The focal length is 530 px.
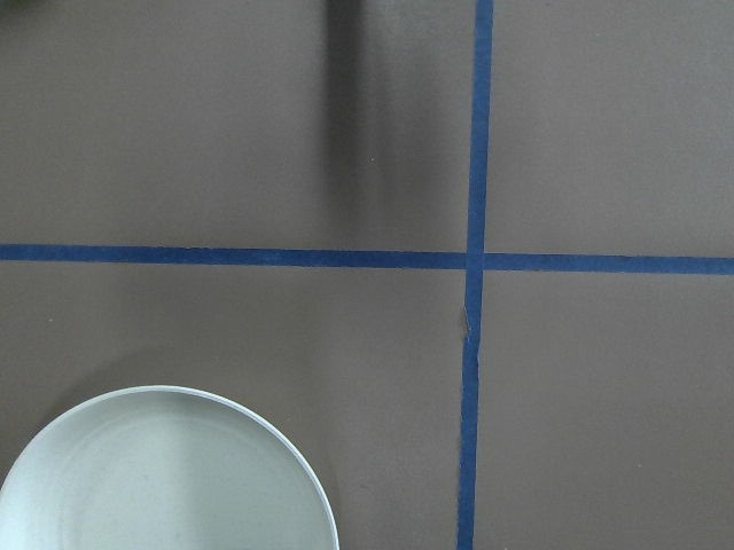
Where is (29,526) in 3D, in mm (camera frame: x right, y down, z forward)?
(-201, 150, 312)

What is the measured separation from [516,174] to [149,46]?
0.744 ft

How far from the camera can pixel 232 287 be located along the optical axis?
12.53 inches

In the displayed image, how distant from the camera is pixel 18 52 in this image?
1.018 ft

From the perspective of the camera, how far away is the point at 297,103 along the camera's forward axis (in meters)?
0.310

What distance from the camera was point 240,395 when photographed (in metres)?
0.325

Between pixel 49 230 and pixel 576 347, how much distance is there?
323 millimetres

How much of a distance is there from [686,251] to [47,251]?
380 millimetres

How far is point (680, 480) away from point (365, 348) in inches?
8.18

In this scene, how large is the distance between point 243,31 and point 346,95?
0.070 meters

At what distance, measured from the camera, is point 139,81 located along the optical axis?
0.310 m

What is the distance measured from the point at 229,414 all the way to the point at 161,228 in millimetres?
118

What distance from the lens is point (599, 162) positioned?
30.9cm

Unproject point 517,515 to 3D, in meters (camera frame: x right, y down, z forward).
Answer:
(0.091, 0.148, 0.324)

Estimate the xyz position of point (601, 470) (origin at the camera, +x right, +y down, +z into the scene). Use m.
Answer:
(0.141, 0.120, 0.321)

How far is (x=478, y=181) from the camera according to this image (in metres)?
0.311

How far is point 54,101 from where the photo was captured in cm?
31.2

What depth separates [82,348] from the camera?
12.75 inches
